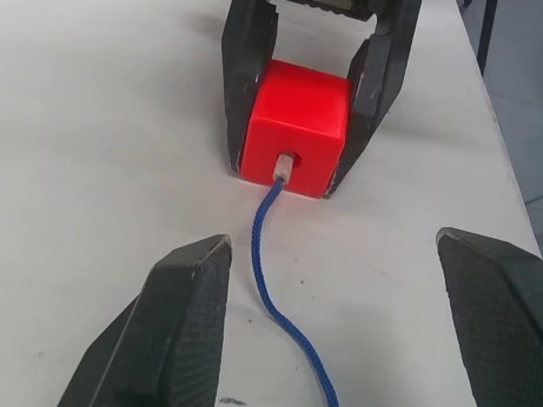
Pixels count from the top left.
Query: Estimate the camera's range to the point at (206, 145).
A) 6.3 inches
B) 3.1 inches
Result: A
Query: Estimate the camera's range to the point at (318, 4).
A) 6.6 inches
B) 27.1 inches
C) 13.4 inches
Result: A
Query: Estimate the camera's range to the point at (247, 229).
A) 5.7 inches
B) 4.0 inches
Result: A
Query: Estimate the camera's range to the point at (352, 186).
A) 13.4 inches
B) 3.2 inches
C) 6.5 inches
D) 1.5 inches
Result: C
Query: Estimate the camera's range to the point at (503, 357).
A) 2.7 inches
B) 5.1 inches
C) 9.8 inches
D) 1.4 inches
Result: A
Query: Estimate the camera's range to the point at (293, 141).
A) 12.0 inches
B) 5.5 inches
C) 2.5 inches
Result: B
